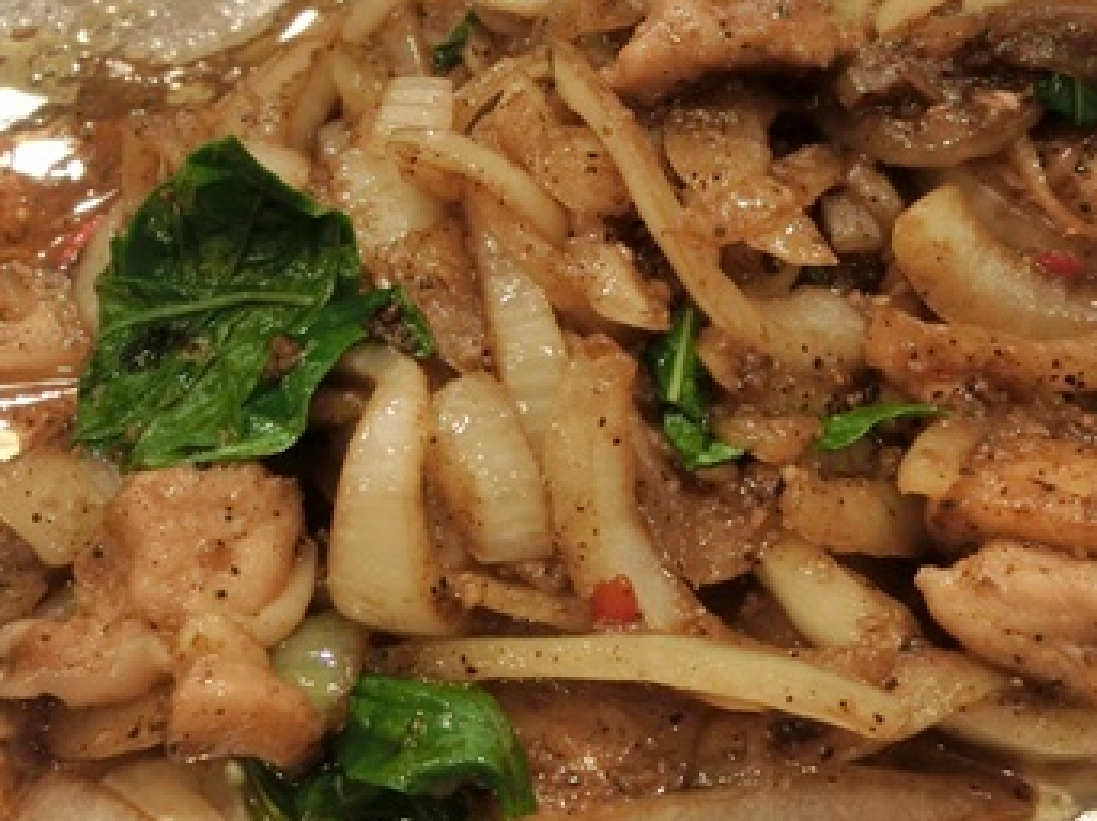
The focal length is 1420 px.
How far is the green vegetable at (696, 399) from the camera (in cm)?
23.9
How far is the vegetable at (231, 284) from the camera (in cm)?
25.9
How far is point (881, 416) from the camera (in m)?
0.226
